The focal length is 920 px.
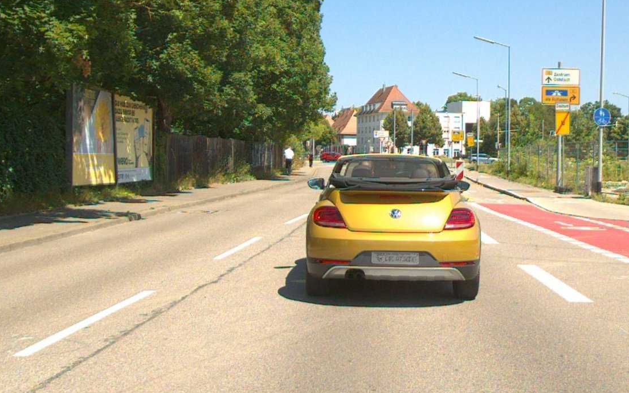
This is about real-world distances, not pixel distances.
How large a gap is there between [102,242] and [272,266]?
5.25 metres

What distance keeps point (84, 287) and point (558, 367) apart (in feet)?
20.0

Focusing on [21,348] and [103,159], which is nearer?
[21,348]

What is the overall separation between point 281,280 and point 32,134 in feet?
42.1

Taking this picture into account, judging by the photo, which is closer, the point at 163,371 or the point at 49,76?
the point at 163,371

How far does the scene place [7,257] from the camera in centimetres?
1416

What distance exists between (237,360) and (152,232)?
39.4 ft

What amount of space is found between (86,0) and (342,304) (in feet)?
32.5

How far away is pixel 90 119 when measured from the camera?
2561cm

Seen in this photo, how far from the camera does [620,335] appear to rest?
25.6ft

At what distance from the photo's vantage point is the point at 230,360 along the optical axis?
6961 mm

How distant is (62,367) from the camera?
6.94 meters

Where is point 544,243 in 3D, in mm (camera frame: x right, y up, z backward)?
(4065, -795, -16021)

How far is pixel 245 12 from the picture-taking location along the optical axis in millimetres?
33395

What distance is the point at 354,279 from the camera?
8.47 meters

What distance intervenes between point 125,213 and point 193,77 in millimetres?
5511

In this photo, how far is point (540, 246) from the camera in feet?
50.9

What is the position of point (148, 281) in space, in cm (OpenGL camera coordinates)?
(-198, -97, -1130)

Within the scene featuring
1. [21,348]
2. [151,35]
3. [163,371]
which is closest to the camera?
[163,371]

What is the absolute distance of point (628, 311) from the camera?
8.99 m

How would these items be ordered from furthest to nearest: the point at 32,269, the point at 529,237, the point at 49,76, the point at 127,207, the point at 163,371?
the point at 127,207 → the point at 529,237 → the point at 49,76 → the point at 32,269 → the point at 163,371

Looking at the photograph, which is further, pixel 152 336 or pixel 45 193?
pixel 45 193

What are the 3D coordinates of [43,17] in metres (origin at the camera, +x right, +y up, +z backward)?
(-4.59, 2.89, -15.89)
